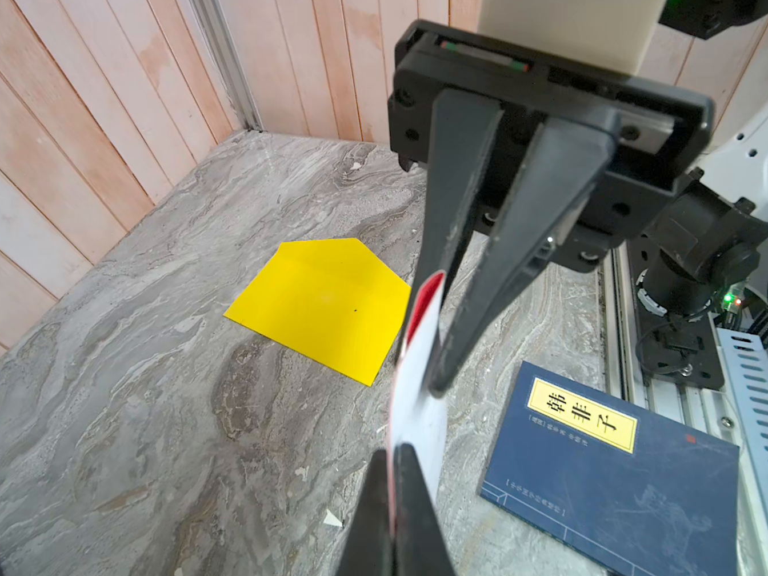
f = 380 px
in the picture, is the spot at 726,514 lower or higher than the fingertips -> lower
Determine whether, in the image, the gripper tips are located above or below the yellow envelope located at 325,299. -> below
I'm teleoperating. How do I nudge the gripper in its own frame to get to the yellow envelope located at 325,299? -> left: 8.1 centimeters, down: 19.2 centimeters, forward: 35.6 centimeters
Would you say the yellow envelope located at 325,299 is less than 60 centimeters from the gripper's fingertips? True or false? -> true
